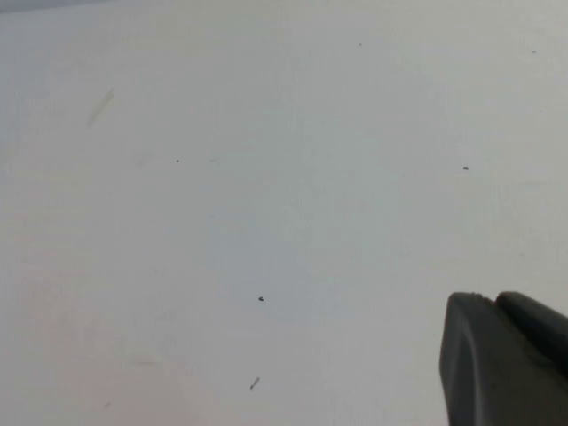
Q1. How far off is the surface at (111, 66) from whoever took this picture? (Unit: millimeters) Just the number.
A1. 463

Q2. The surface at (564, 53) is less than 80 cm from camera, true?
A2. Yes.

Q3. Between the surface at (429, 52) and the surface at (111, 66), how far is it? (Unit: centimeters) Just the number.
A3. 26.5

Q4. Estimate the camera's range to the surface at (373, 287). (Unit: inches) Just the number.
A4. 11.4

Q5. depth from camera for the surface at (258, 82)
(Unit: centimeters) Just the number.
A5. 42.9

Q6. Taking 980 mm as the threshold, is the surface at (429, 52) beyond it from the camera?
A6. No.

